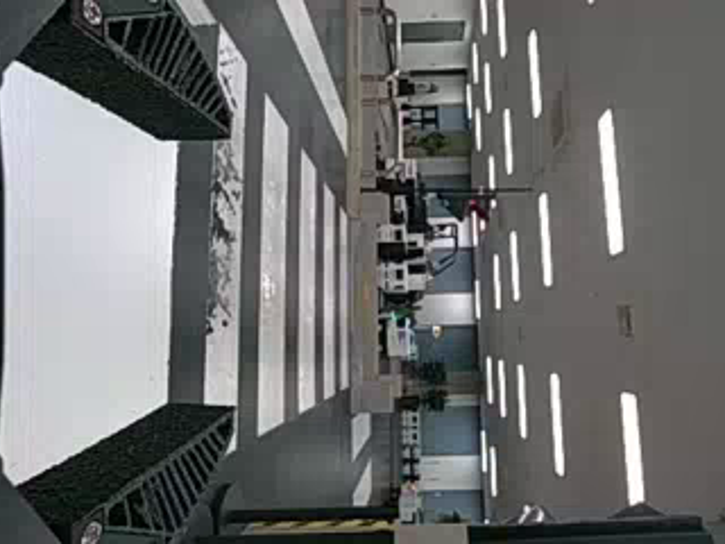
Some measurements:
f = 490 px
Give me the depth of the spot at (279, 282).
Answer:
11.8 ft, roughly.
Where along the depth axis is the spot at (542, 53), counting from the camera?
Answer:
I'd say 21.0 ft.
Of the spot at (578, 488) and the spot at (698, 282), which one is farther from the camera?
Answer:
The spot at (578, 488), it's more distant.
